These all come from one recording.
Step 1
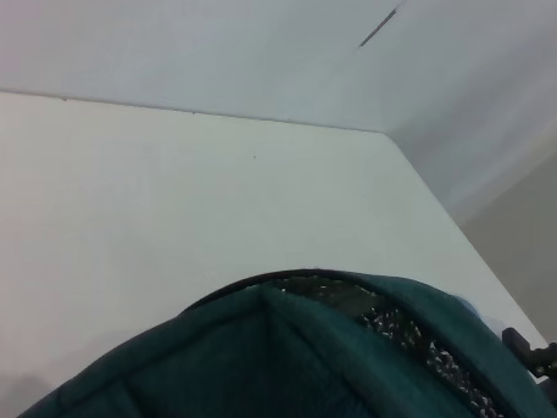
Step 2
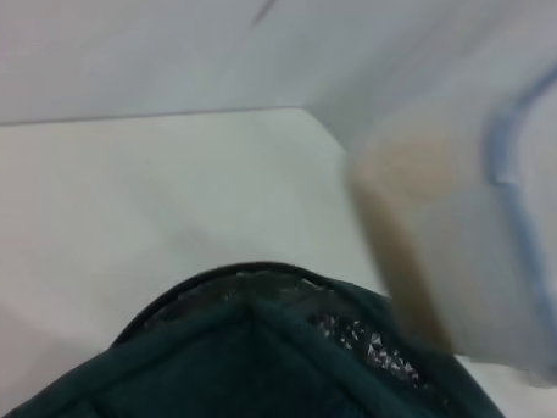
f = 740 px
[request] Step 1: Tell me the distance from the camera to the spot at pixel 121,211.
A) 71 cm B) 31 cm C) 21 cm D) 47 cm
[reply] D) 47 cm
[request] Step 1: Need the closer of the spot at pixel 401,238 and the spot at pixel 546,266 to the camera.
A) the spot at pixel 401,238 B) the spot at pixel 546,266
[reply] A) the spot at pixel 401,238
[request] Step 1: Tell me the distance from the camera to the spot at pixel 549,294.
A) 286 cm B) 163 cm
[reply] B) 163 cm
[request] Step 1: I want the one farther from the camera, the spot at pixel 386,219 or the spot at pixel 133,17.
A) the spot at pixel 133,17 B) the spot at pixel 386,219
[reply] B) the spot at pixel 386,219
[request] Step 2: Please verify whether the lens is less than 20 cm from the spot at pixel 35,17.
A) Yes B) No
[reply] B) No
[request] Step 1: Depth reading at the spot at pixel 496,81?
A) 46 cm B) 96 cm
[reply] B) 96 cm
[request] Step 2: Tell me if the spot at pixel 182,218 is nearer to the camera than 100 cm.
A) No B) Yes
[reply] B) Yes
